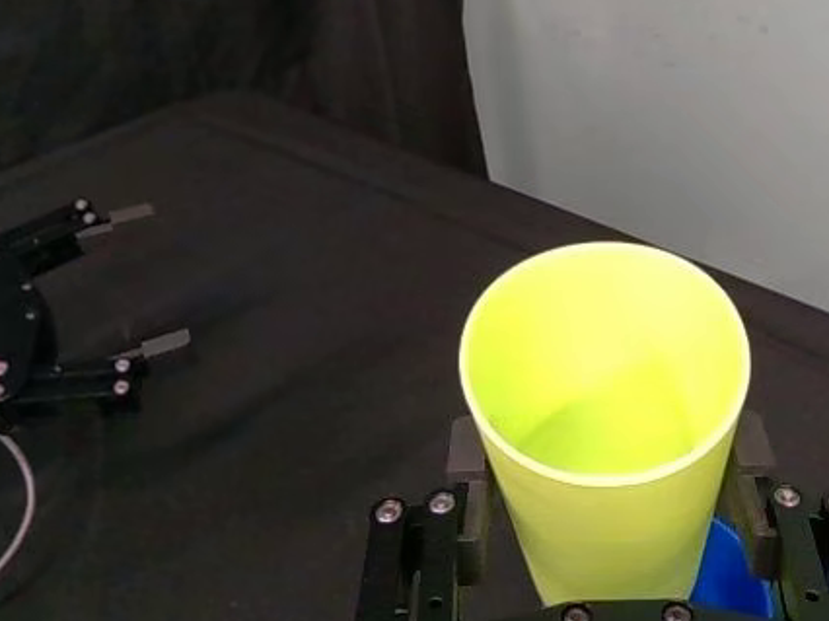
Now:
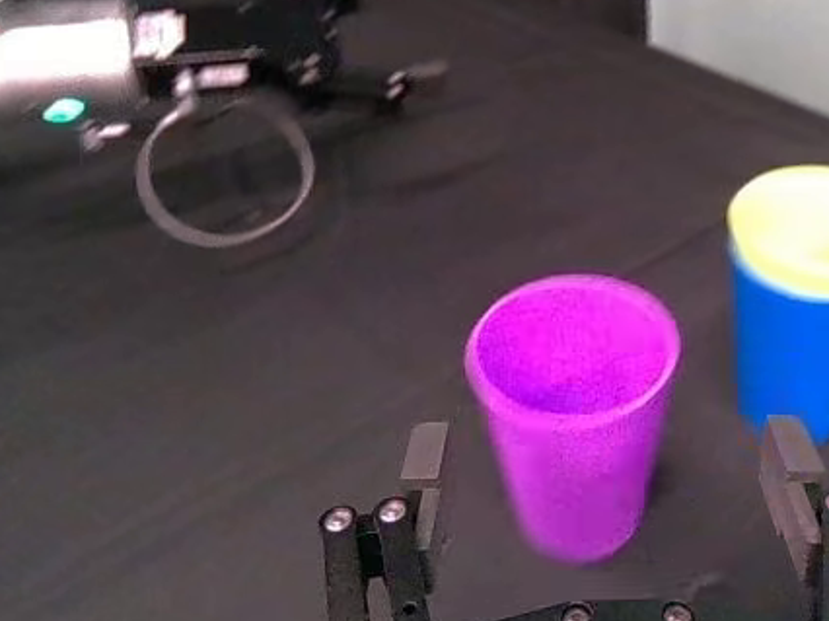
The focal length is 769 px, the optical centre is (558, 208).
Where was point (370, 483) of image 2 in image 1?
out of view
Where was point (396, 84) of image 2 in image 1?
[123, 375]
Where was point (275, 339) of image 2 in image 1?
out of view
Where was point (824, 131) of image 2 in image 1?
hidden
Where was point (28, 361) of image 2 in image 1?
out of view
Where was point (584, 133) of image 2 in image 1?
[402, 322]
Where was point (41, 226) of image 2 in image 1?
out of view
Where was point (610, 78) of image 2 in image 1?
[429, 232]
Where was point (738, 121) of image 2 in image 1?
hidden
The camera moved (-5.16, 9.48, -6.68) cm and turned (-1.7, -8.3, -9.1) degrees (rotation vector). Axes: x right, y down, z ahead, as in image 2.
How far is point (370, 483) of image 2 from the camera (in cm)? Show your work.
In image 1: out of view, so can't triangulate
Depth by eye ~ 29.1 cm
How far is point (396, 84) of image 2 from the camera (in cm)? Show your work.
In image 1: (123, 375)
Lens distortion: small
With the camera's turn undone = (123, 375) rotated by (1.7, 8.3, 9.1) degrees = (244, 284)
Shift in y = 284 - 84 = 200 px
Pixels from centre = 284 - 208 = 76 px
Depth = (focal length * move down - pixels from centre * move ahead) / shift = (769 * 9.48 - 76 * (-6.68)) / 200 = (7290.12 - (-507.68)) / 200 = 7797.8 / 200 = 39.0 cm
